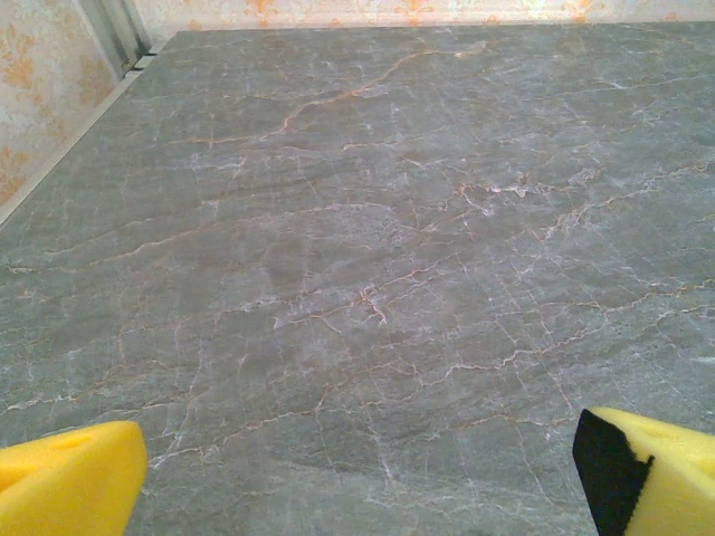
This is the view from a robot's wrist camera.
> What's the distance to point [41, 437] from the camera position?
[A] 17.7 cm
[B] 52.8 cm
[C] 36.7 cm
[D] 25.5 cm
[A] 17.7 cm
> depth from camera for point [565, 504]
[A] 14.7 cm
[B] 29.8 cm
[A] 14.7 cm
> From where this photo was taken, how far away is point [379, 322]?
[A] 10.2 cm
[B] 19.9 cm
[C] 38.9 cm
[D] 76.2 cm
[B] 19.9 cm
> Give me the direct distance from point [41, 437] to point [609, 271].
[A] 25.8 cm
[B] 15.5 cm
[A] 25.8 cm
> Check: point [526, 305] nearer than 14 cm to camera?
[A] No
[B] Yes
[A] No
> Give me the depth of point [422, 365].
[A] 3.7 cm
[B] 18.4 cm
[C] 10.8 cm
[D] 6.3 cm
[B] 18.4 cm
